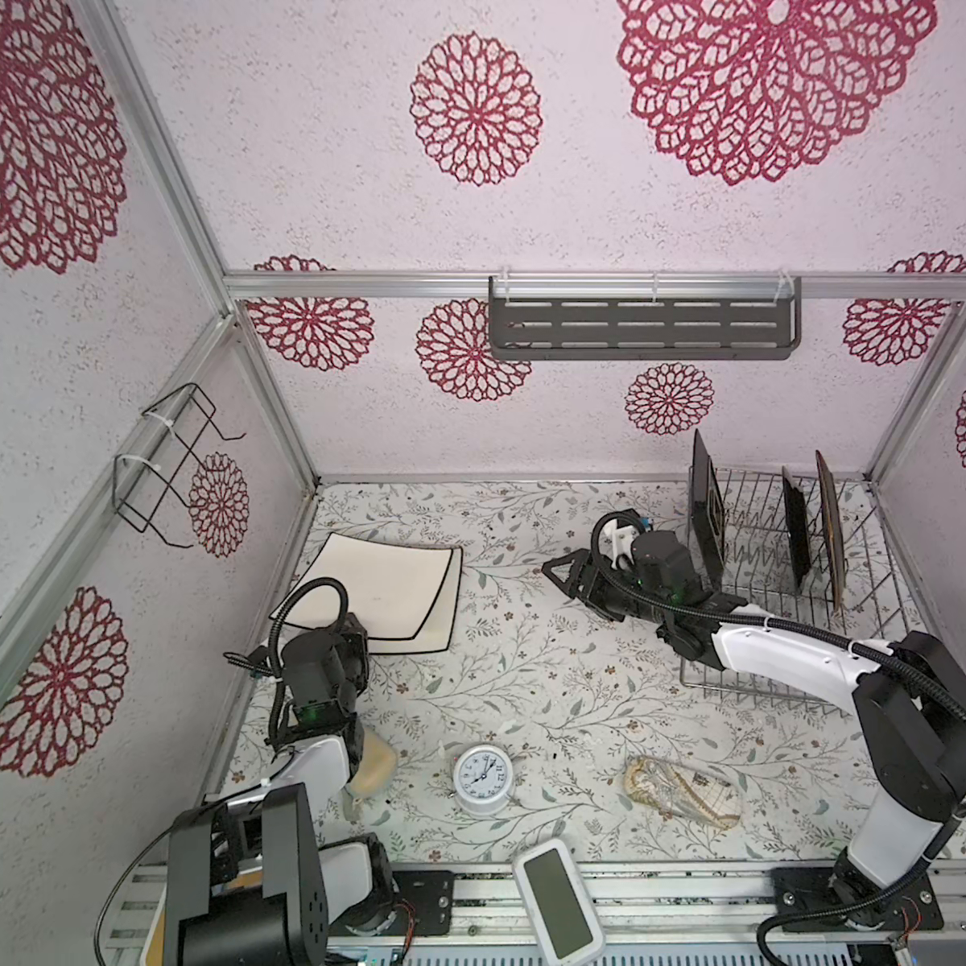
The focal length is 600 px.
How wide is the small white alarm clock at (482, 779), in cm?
8.6
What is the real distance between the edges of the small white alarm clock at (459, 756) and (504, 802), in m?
0.088
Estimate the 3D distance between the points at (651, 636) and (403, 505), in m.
0.553
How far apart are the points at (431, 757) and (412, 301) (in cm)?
71.9
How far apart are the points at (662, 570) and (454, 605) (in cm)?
46.8
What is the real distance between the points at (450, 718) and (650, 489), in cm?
59.5
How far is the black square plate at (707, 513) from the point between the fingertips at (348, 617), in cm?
56.5
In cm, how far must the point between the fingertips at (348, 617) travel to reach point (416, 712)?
18.1
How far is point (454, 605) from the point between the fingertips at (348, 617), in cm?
18.9
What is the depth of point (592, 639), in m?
1.003
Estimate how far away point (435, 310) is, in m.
0.996
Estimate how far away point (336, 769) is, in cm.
61.8
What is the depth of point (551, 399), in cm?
113.6
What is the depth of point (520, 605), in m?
1.051
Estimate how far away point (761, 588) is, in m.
1.044
